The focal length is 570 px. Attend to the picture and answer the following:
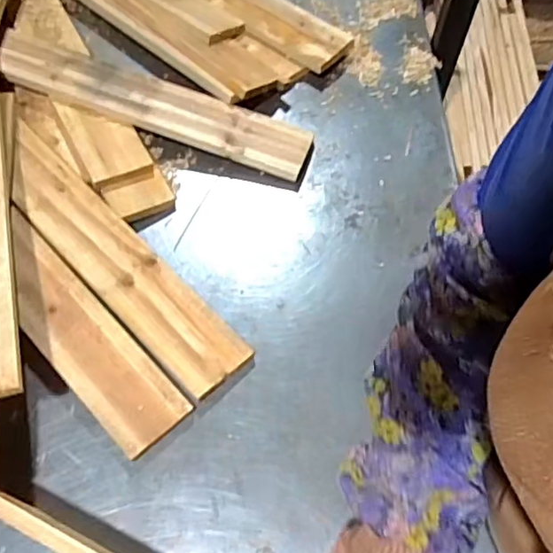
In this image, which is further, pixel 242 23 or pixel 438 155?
pixel 242 23

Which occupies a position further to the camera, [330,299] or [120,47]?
[120,47]

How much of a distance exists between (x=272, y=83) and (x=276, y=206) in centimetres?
18.0

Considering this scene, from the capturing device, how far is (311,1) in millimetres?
896

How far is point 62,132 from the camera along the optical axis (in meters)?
0.728

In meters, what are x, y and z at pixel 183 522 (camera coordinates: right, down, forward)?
(-0.090, 0.234, 0.534)

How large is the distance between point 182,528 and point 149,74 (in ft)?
1.902

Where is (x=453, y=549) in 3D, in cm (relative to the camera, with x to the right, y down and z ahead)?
(12.2, 19.0, 40.0)

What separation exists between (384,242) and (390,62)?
30.6cm

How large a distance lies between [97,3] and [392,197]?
551 millimetres

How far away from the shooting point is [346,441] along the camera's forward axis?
578mm

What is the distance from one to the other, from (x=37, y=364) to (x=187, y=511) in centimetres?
22.2

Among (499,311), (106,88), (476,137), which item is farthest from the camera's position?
(476,137)

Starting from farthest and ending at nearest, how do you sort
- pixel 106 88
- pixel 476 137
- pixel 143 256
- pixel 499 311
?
pixel 476 137
pixel 106 88
pixel 143 256
pixel 499 311

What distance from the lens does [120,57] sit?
2.745ft

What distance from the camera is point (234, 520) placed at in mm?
538

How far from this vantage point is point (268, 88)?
770mm

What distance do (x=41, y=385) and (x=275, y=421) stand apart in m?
0.250

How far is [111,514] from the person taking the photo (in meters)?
0.533

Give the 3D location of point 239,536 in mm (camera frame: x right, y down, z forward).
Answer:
(-35, 245, 531)

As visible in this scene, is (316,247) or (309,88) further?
(309,88)

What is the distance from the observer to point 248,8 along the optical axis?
847mm

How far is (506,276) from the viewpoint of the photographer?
0.357 meters
